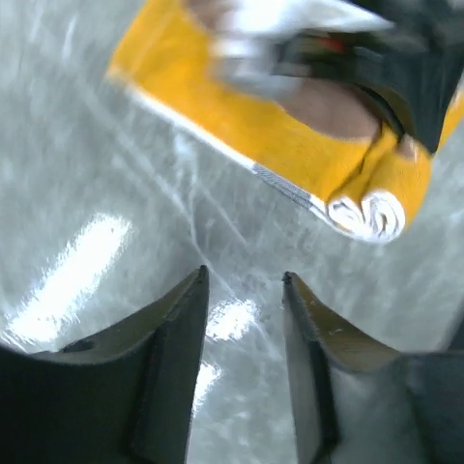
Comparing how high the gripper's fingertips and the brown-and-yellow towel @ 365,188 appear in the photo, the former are lower.
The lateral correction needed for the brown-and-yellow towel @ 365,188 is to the right.
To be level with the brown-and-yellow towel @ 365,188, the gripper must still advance 4.4 inches.
